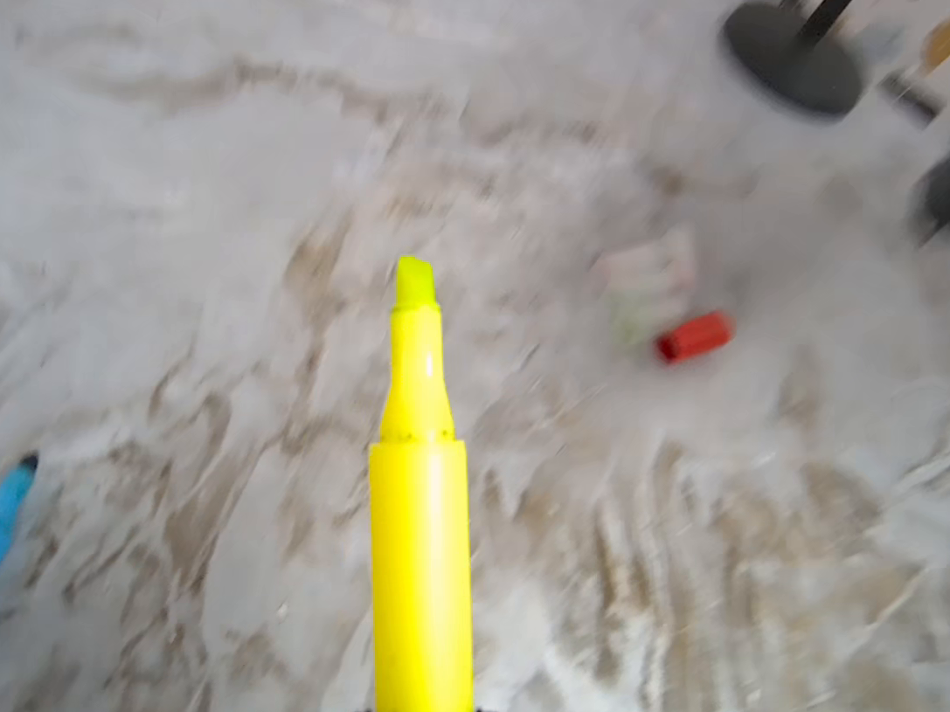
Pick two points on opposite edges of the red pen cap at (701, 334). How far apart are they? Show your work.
True size ~ 4.2 cm
Edge pixels: (659, 353), (732, 322)
Apparent size = sqrt((732 - 659)**2 + (353 - 322)**2) = 79 px
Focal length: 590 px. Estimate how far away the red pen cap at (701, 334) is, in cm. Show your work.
Distance = focal length * true size / apparent size = 590 * 4.2 / 79 = 31.4 cm
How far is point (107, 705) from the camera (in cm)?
18.4
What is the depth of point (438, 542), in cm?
8.5
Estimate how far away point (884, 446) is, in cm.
31.3
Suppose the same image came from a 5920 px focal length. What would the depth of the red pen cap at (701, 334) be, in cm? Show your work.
Distance = focal length * true size / apparent size = 5920 * 4.2 / 79 = 314.7 cm
